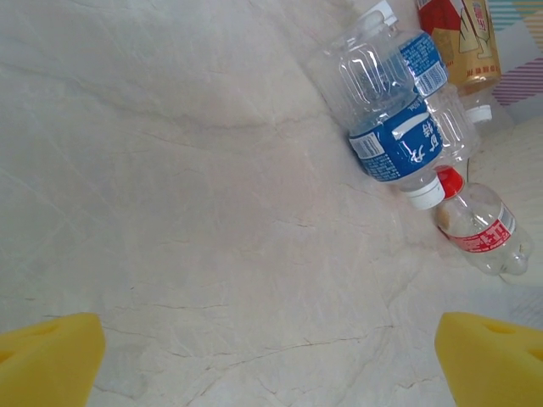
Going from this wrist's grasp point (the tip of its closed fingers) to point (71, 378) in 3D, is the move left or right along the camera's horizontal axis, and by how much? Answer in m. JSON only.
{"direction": "left", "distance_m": 0.048}

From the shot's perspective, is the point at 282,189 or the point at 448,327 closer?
the point at 448,327

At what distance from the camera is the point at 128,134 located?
0.173m

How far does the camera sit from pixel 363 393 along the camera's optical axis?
0.244 metres

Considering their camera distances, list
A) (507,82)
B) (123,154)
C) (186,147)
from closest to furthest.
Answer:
(123,154), (186,147), (507,82)

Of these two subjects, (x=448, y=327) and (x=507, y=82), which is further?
(x=507, y=82)

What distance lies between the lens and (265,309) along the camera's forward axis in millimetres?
205

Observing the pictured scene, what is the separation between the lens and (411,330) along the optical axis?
29.5cm

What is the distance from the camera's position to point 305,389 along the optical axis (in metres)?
0.212

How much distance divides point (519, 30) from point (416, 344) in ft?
1.560

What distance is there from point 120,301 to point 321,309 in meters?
0.135

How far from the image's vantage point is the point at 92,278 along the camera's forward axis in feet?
0.495

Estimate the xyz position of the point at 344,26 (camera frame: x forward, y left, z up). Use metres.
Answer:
(0.320, -0.075, 0.172)

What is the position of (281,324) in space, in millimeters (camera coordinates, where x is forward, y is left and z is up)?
(210, -9, -76)

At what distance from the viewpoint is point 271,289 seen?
21.0 centimetres

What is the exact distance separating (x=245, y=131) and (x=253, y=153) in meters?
0.015

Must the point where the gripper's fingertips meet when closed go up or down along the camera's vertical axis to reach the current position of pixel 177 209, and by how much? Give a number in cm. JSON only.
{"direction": "up", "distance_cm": 3.2}

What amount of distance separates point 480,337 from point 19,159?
176 millimetres

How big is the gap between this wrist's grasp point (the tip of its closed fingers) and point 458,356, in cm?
4.9

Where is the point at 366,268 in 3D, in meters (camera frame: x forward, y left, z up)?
(0.272, -0.082, -0.052)

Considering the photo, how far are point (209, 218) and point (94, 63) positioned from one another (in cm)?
10.0

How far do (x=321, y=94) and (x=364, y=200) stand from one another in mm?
97

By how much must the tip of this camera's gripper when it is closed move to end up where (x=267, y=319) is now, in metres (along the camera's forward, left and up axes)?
(0.112, 0.000, -0.035)

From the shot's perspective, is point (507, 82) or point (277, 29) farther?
point (507, 82)

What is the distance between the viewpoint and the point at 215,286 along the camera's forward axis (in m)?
0.187

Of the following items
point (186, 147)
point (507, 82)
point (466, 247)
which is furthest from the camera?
point (507, 82)

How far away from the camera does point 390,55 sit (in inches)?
9.61
